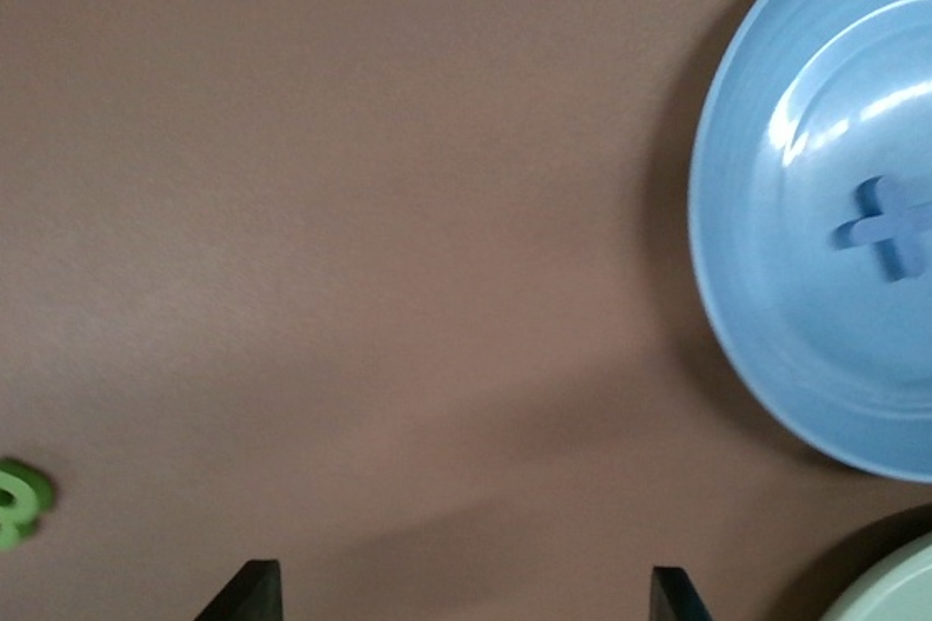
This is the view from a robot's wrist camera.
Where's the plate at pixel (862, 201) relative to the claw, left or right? For alignment with the plate at pixel (862, 201), the direction of travel is right.
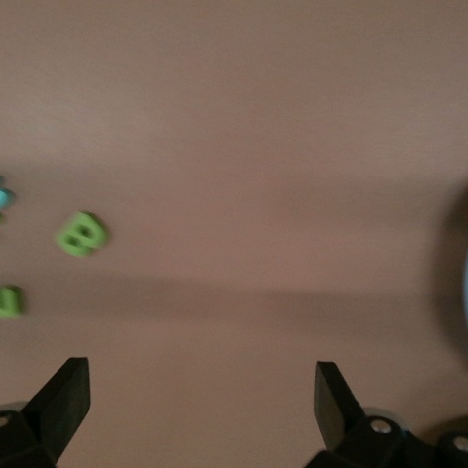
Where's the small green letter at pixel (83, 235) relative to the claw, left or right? For alignment with the small green letter at pixel (83, 235), the direction of travel is left.
